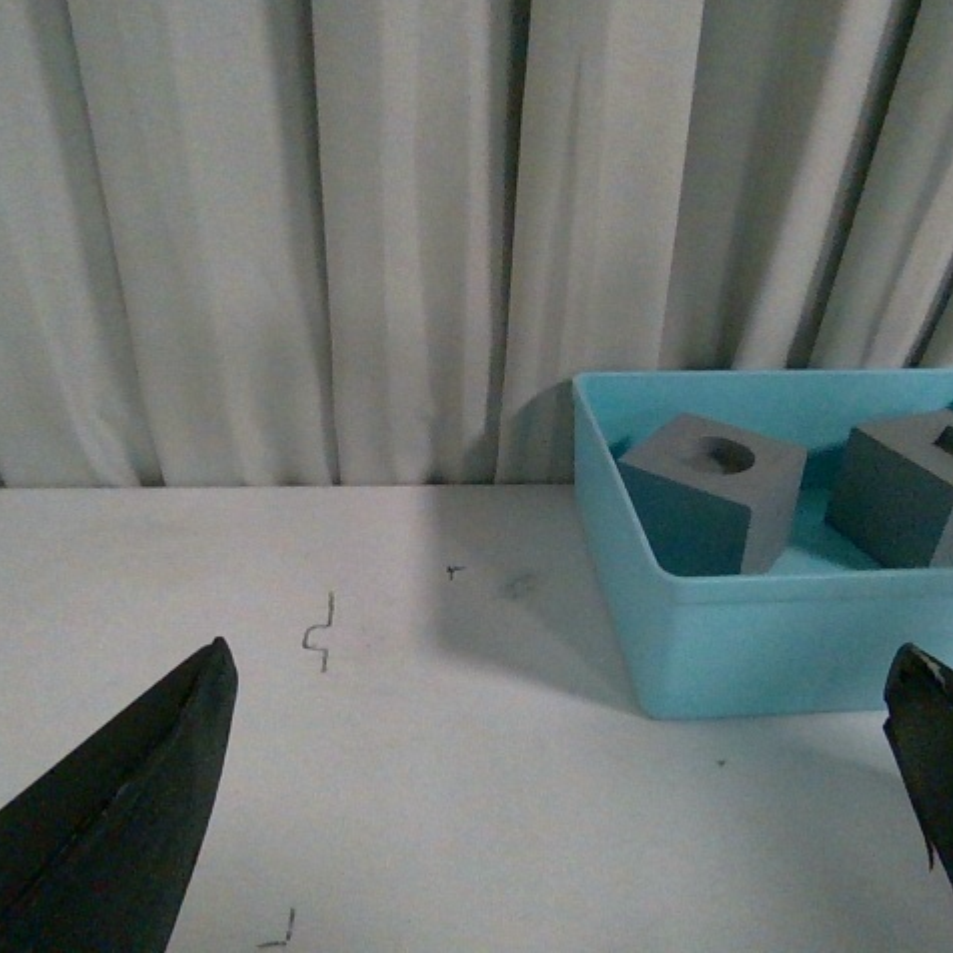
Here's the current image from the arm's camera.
If I wanted my jaws lined up with the box at pixel [799, 637], how far would I slide sideways? [centimetres] Right by 15.3 cm.
How far is the box at pixel [799, 637] beyond where the jaws currently end, along the gripper axis? [centimetres] 22.5 cm.
